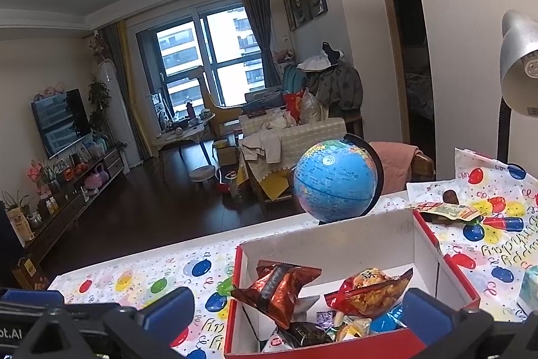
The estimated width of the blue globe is 5.4 in.
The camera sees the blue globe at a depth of 18.7 in.
